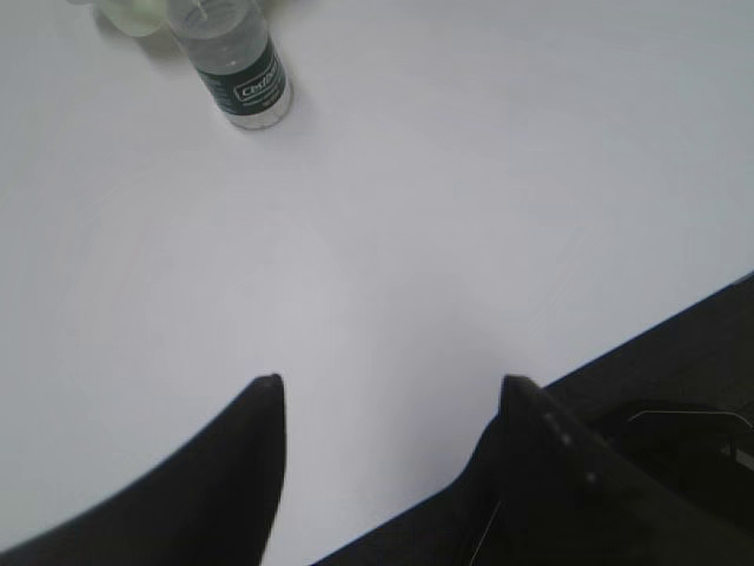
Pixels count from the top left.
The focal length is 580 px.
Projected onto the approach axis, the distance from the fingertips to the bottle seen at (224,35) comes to 298mm.
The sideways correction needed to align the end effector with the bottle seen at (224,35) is 102mm left.
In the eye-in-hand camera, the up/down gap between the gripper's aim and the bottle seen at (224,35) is 76mm up.
